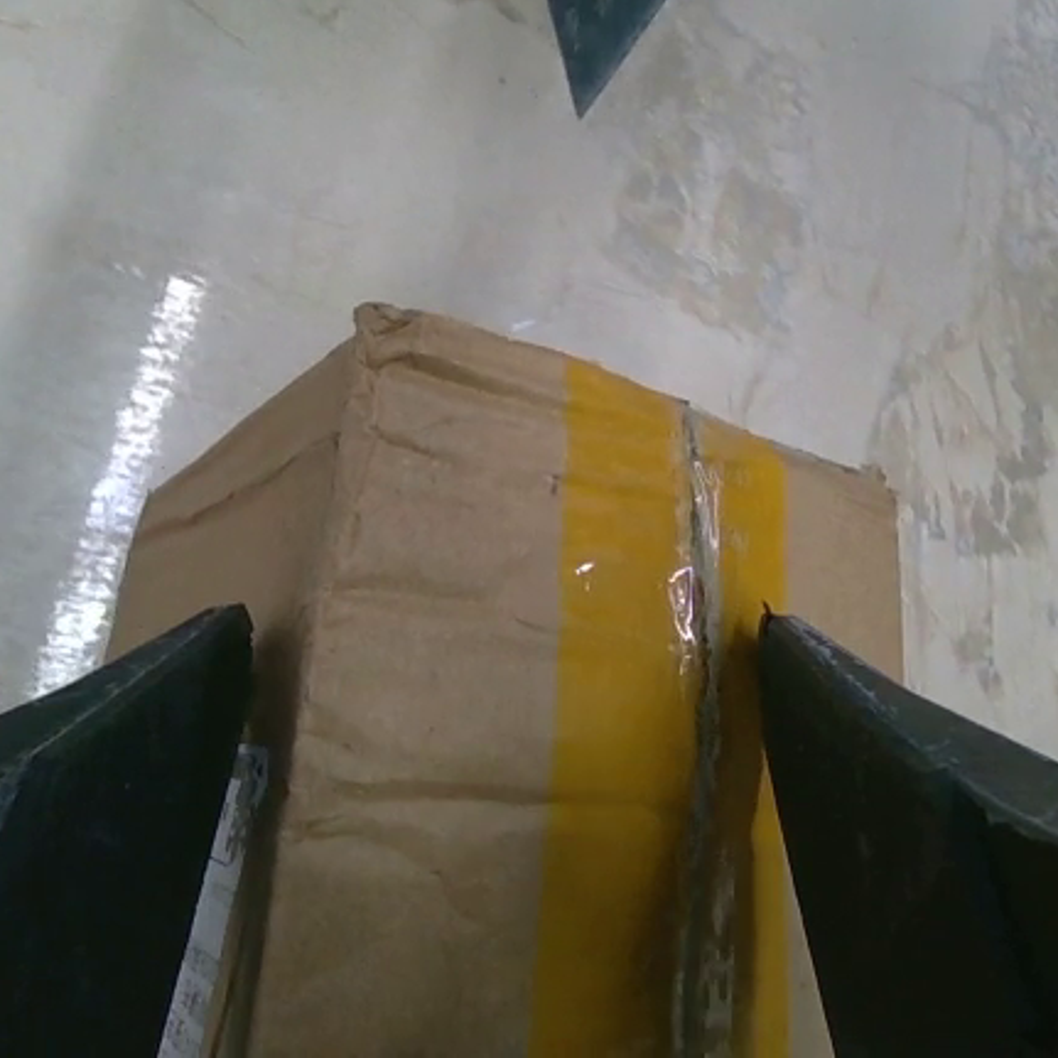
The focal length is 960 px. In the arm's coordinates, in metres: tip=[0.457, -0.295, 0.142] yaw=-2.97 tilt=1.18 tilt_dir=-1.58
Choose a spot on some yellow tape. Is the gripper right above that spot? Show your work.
Yellow tape: at (600, 693)
Going straight down, the gripper lands at: (500, 634)
Error right in the image: about 0.008 m
Error up in the image: about -0.011 m
Image right, in the arm's axes = (cos(yaw), sin(yaw)) = (cos(-2.97), sin(-2.97)) = (-0.985, -0.171)
Image up, in the arm's axes = (-sin(yaw), cos(yaw)) = (0.171, -0.985)
Move = error right * image right + error up * image up = 0.008 * (-0.985, -0.171) + (-0.011) * (0.171, -0.985) = (-0.010, 0.009) m
New position = tip + move = (0.457, -0.295) + (-0.010, 0.009) = (0.447, -0.286) m
Length of the move = sqrt((-0.010)^2 + 0.009^2) = 0.013 m
Lined up (within 0.02 m)? 0.013 < 0.02, so yes
